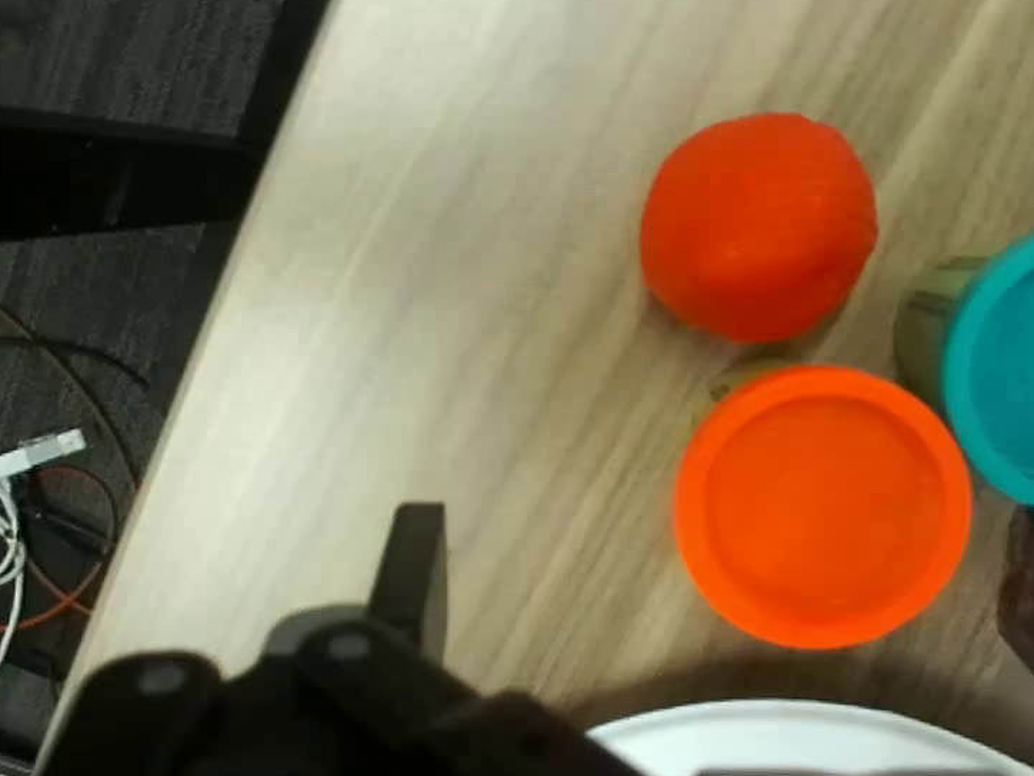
Input: How far away from the viewer does the dimpled red-orange ball at (759, 216) sit? Reply in plain English.
Output: That's 18.3cm.
Input: Edge to edge, how wide is the dimpled red-orange ball at (759, 216)? Reply in plain English.
Output: Roughly 4.1cm.
Input: how far away is the white plate at (847, 742) from the camera in this shot
Reply in plain English.
Output: 23.0cm or so.
